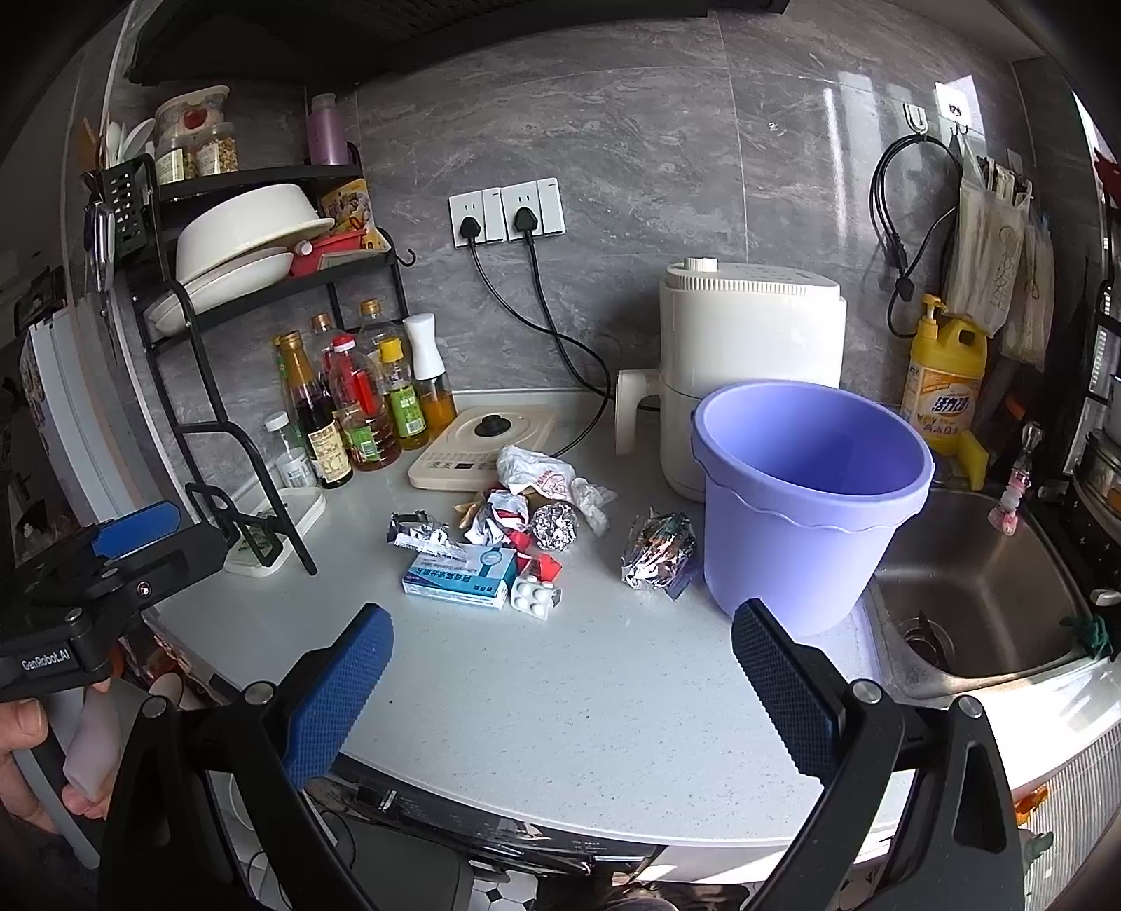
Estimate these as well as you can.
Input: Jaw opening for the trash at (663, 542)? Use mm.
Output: 61 mm
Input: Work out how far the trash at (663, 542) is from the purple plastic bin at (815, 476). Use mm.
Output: 170 mm
